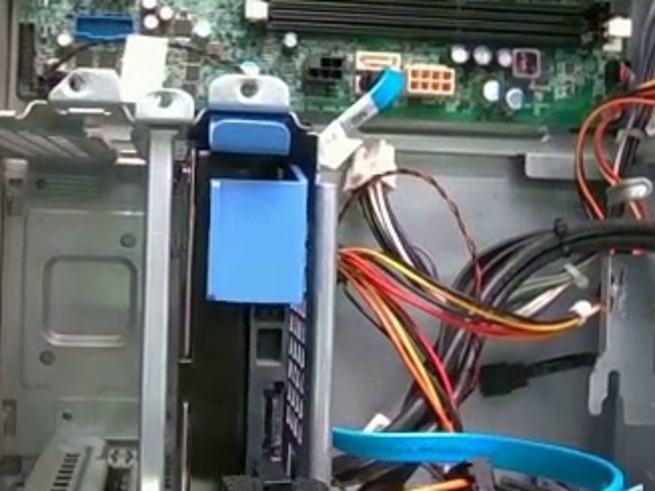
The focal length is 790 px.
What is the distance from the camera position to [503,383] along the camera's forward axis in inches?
13.61

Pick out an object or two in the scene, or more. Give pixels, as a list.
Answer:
- flat blue cable (495, 449)

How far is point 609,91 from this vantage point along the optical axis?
1.101 feet

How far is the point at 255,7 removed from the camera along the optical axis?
28.4cm

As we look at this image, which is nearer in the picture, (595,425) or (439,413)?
(439,413)

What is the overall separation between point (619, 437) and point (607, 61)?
0.154 metres

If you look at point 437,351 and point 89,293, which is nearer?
point 437,351

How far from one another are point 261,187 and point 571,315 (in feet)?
0.511

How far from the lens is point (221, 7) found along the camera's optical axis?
0.303m

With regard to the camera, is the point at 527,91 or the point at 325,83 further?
the point at 527,91

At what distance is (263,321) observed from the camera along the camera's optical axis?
17.5 centimetres

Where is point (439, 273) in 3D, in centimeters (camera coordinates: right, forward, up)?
(4.5, 33.6, -1.1)

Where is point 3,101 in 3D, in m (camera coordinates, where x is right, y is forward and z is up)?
(-0.121, 0.282, 0.054)

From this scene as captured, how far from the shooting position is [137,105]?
0.532 feet

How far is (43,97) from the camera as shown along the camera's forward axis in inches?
11.53

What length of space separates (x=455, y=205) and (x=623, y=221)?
7.2 centimetres

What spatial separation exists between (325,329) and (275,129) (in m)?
0.048

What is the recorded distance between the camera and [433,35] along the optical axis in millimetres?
313
